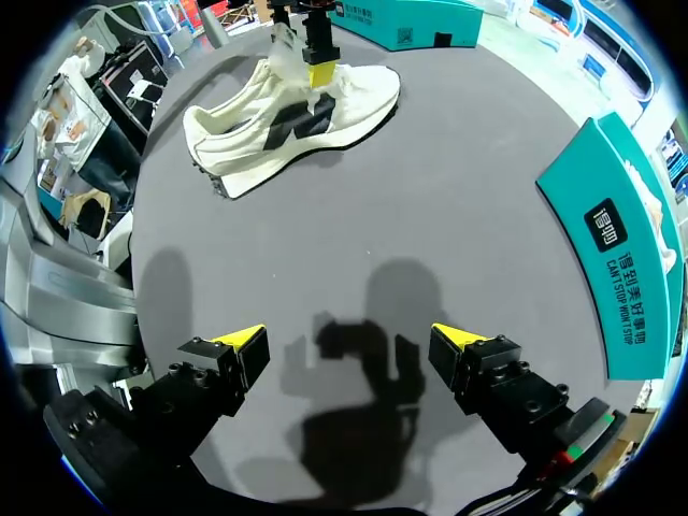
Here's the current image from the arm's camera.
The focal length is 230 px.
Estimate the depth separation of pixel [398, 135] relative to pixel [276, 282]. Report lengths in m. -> Around 0.046 m.
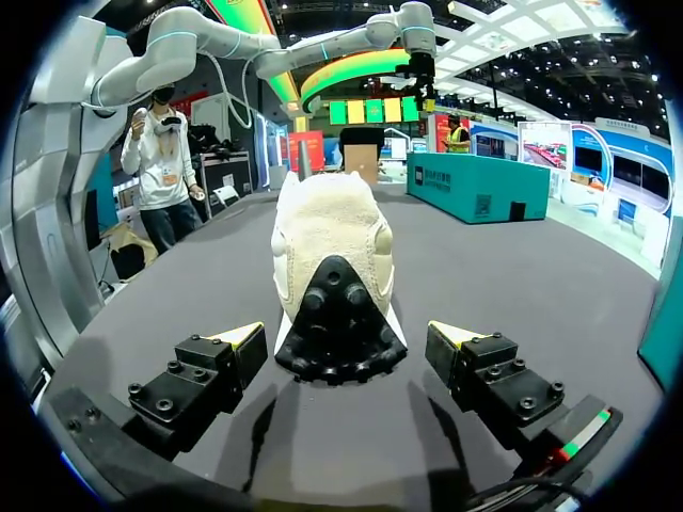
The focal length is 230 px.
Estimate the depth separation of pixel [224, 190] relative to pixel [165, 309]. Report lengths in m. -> Around 1.751 m.
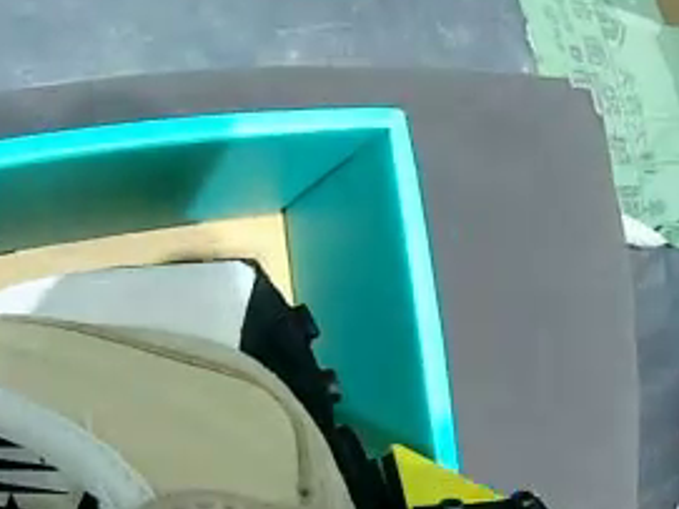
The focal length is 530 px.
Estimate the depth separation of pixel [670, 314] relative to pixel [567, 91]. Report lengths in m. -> Around 1.128 m.
